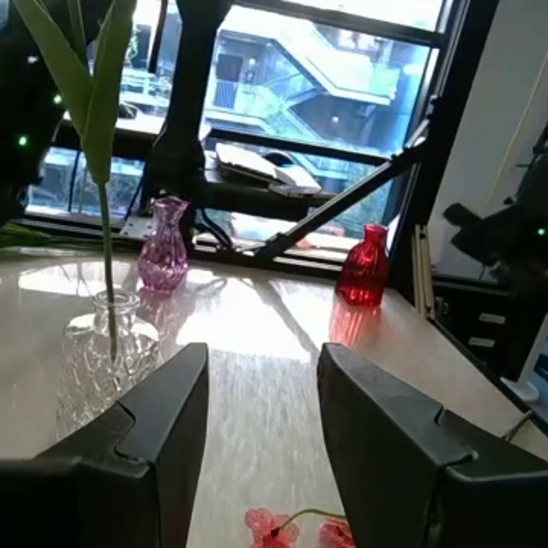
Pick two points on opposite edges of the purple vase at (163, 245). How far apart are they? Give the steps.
Physical span: about 11.5 cm
Edges: (163, 198), (163, 291)
Span in the image = 291 - 198 = 93 px
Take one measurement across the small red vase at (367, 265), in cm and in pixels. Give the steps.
Physical span: about 6.0 cm
Edges: (346, 259), (387, 271)
Span in the image = sqrt((387 - 346)^2 + (271 - 259)^2) = 43 px
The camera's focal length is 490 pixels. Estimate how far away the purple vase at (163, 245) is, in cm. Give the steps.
Distance = focal length * physical span / span in the image = 490 * 11.5 / 93 = 60.6 cm
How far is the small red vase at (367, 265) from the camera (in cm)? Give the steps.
Distance = focal length * physical span / span in the image = 490 * 6.0 / 43 = 68.4 cm
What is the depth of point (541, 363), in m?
3.151
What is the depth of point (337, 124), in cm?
279.8
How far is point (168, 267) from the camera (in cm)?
61.0
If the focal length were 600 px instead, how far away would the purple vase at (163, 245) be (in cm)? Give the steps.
Distance = focal length * physical span / span in the image = 600 * 11.5 / 93 = 74.2 cm
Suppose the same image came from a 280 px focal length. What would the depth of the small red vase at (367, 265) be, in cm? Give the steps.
Distance = focal length * physical span / span in the image = 280 * 6.0 / 43 = 39.1 cm
